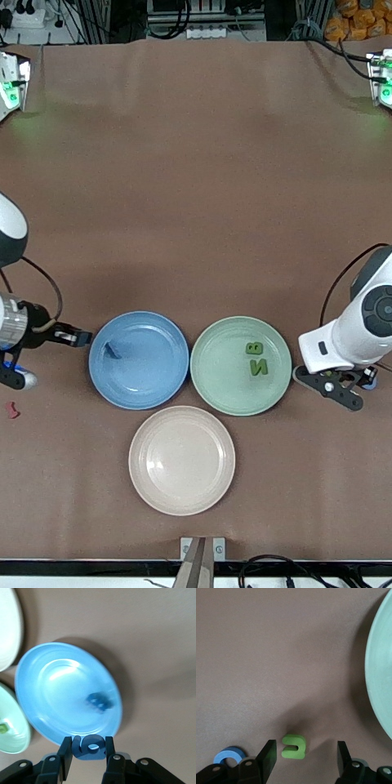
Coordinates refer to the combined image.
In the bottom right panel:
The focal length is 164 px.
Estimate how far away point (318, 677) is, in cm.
16.7
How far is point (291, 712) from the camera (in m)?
0.171
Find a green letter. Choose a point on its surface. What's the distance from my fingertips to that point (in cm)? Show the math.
Where the fingertips would meet: pixel (306, 752), depth ≈ 16.4 cm
Green letter: pixel (301, 746), depth ≈ 16.6 cm
Ahead = object depth - fingertip depth = 16.6 - 16.4 = 0.2 cm
Right of the fingertips ≈ -0.5 cm
Down from the fingertips ≈ -0.5 cm
Distance = sqrt(ahead^2 + right^2 + down^2) = sqrt(0.2^2 + (-0.5)^2 + (-0.5)^2) = 0.7 cm
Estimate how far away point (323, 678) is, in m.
0.167
